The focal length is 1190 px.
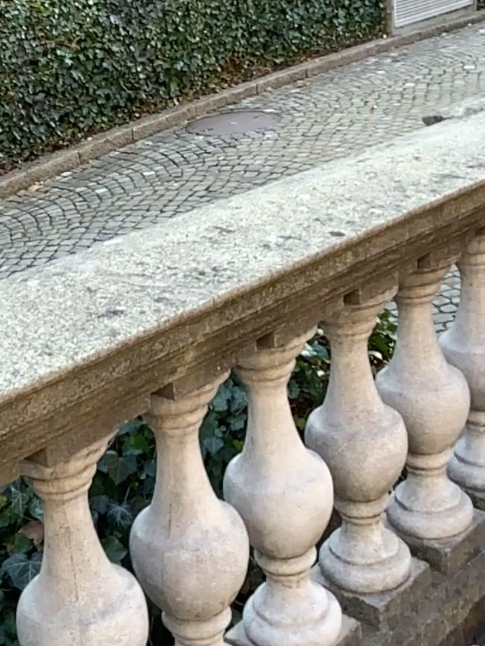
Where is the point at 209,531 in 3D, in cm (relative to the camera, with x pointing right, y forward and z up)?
(-6, 197, -34)

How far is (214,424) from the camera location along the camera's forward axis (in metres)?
2.65

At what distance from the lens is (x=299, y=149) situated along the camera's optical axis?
2.45m

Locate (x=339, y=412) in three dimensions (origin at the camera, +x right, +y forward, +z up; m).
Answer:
(0.18, 2.31, -0.17)

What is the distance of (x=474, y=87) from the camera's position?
3.07 m

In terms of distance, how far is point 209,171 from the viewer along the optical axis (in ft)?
7.52

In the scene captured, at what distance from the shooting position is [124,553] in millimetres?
2367

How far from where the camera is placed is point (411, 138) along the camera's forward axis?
2488 mm

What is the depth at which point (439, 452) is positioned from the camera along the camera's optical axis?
2.61 m

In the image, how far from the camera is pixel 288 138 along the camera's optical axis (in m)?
2.57

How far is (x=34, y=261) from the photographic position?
5.86ft
